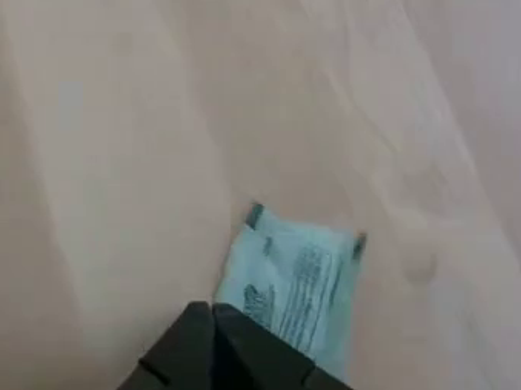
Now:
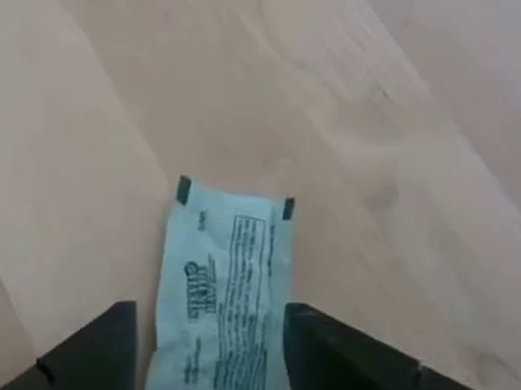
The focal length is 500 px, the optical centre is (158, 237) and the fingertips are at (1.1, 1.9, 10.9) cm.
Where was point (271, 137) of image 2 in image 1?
[337, 191]
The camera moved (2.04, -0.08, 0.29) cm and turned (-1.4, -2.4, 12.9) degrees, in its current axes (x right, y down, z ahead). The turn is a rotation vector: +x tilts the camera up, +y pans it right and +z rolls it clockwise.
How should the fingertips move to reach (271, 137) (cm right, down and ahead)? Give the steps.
Same point in image 1: (337, 191)
Lens distortion: small
Corrected for the turn = (337, 191) rotated by (1.4, 2.4, -12.9) degrees = (345, 136)
Parallax in x = 345 - 271 = 74 px
Pixels from centre = 345 - 158 = 187 px
Depth = (focal length * move right - pixels from centre * move ahead) / parallax = (500 * 2.04 - 187 * 0.29) / 74 = (1020 - 54.23) / 74 = 965.77 / 74 = 13.1 cm
Right of the camera = (x - centre x) * depth / focal length = (271 - 158) * 13.1 / 500 = 3.0 cm
Down from the camera = (y - centre y) * depth / focal length = (137 - 237) * 13.1 / 500 = -2.6 cm
Offset = (right, down, depth) - fingertips = (3.0, -2.6, 13.1) - (1.1, 1.9, 10.9) = (1.9, -4.5, 2.2) cm
Between the fingers? no
